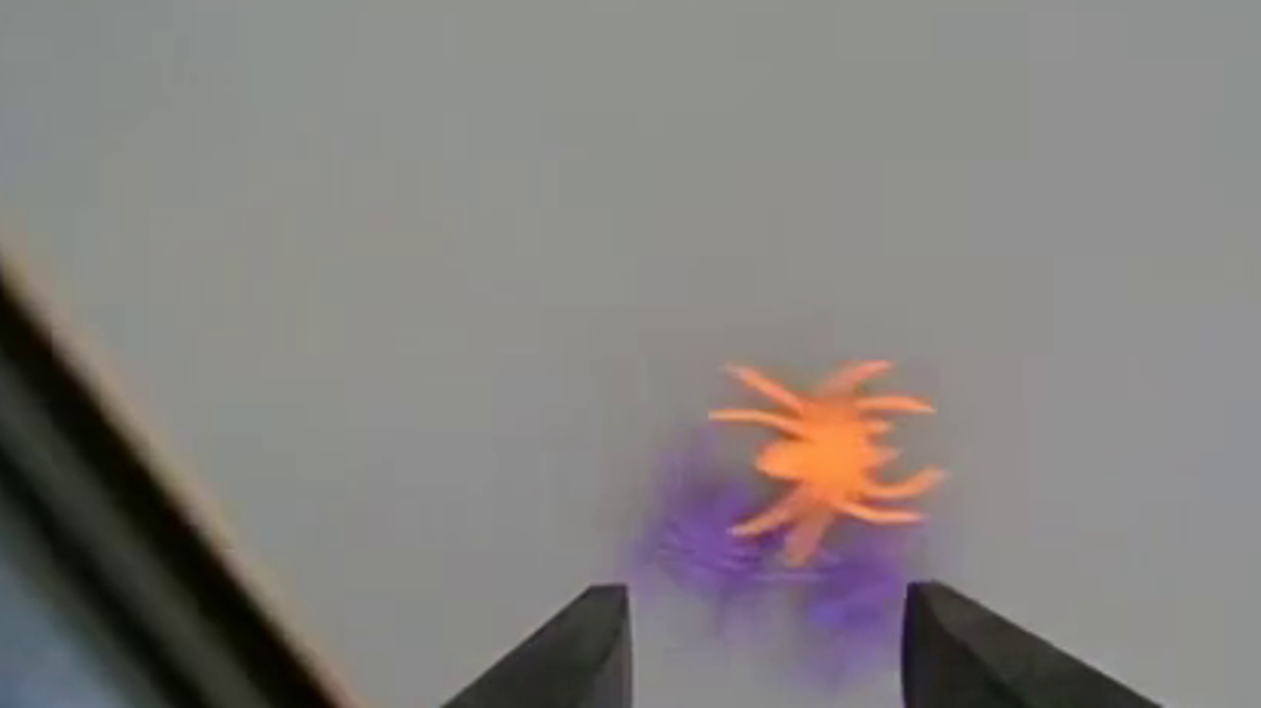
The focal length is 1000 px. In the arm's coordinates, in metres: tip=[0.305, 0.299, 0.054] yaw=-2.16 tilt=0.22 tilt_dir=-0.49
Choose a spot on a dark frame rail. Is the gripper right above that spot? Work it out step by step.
Dark frame rail: at (47, 495)
Going straight down, the gripper lands at: (755, 517)
Offset right in the image ≈ -0.118 m
Offset up in the image ≈ 0.005 m
Image right, in the arm's axes = (cos(yaw), sin(yaw)) = (cos(-2.16), sin(-2.16)) = (-0.556, -0.831)
Image up, in the arm's axes = (-sin(yaw), cos(yaw)) = (0.831, -0.556)
Move = offset right × image right + offset up × image up = -0.118 × (-0.556, -0.831) + 0.005 × (0.831, -0.556) = (0.070, 0.095) m
New position = tip + move = (0.305, 0.299) + (0.070, 0.095) = (0.375, 0.394) m
Distance to move = √(0.070² + 0.095²) = 0.118 m
Lined up (within 0.02 m)? 0.118 ≥ 0.02, so no
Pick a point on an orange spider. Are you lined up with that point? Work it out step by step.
Orange spider: at (825, 465)
Going straight down, the gripper lands at: (755, 517)
Offset right in the image ≈ 0.012 m
Offset up in the image ≈ 0.009 m
Image right, in the arm's axes = (cos(yaw), sin(yaw)) = (cos(-2.16), sin(-2.16)) = (-0.556, -0.831)
Image up, in the arm's axes = (-sin(yaw), cos(yaw)) = (0.831, -0.556)
Move = offset right × image right + offset up × image up = 0.012 × (-0.556, -0.831) + 0.009 × (0.831, -0.556) = (0.001, -0.015) m
New position = tip + move = (0.305, 0.299) + (0.001, -0.015) = (0.306, 0.284) m
Distance to move = √(0.001² + (-0.015)²) = 0.015 m
Lined up (within 0.02 m)? 0.015 < 0.02, so yes
